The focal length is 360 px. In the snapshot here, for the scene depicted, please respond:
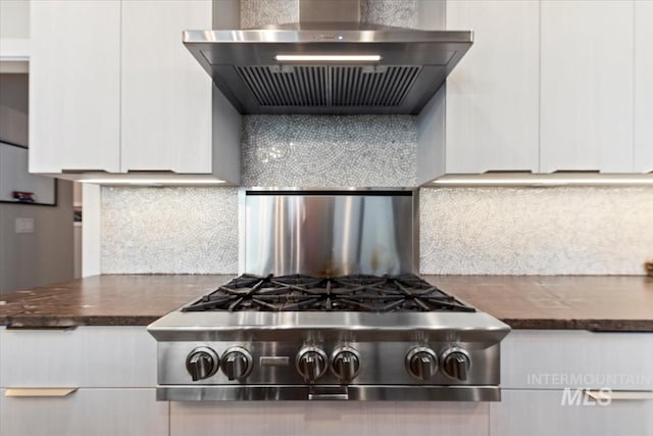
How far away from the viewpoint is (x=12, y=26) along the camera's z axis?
5.35ft

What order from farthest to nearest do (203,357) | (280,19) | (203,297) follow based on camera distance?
(280,19) > (203,297) > (203,357)

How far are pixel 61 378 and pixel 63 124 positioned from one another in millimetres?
886

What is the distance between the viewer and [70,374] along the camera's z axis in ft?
3.34

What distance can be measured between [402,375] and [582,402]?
1.67 feet

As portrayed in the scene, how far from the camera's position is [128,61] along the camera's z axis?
1334mm

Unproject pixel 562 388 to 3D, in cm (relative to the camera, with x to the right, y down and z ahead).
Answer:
(64, 46, 99)

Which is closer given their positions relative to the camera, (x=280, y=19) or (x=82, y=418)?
(x=82, y=418)

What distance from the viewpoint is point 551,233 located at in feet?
5.49

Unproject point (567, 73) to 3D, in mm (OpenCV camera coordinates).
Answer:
(883, -530, 1330)

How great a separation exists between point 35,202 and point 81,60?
7.71 feet

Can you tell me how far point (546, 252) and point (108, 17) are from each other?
2040mm

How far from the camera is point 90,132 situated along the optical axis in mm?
1342

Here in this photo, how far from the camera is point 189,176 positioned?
1398mm

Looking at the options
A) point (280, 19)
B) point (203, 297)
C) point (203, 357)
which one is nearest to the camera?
point (203, 357)

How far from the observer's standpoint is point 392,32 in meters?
1.10

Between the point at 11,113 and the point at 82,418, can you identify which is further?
the point at 11,113

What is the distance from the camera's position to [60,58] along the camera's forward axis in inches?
52.5

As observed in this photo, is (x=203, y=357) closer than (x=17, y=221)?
Yes

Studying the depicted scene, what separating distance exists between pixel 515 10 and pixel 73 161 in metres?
1.71

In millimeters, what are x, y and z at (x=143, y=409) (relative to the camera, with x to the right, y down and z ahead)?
(-506, 530, 1005)

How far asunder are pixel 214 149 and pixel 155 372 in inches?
30.6

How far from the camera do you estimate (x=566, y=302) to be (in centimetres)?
116
